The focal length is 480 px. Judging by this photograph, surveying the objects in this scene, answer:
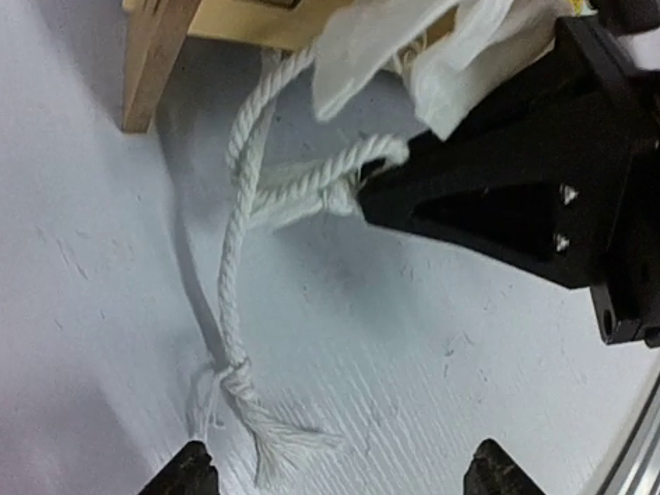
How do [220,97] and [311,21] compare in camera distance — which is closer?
[311,21]

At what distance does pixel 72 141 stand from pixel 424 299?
0.544 ft

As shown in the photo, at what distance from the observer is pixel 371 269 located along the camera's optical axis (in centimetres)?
20.9

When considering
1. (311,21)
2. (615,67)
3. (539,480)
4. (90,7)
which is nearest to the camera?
(615,67)

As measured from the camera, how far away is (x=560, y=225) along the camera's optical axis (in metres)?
0.125

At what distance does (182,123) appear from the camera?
0.183 metres

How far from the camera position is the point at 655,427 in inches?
11.37

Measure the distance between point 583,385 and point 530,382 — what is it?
5.9 centimetres

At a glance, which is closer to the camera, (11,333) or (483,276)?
(11,333)

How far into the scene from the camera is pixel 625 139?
3.84 inches

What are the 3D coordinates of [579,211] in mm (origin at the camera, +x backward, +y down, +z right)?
(-118, -9, 68)

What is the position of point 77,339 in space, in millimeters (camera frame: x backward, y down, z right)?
(-140, 31, -82)

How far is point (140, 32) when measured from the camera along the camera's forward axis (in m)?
0.146

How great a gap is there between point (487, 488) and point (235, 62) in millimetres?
195

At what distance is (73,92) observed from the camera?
16.1cm

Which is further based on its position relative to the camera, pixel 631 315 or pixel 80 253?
pixel 80 253

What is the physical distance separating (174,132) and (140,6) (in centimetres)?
6.4

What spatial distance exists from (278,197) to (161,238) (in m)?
0.047

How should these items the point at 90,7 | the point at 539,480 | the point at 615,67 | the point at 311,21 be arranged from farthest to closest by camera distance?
the point at 539,480, the point at 90,7, the point at 311,21, the point at 615,67

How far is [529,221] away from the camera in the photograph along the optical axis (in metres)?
0.146

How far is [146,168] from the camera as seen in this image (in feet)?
0.557

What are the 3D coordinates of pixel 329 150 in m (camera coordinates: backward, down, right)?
(-0.217, -0.045, 0.000)

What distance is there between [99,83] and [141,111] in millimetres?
32
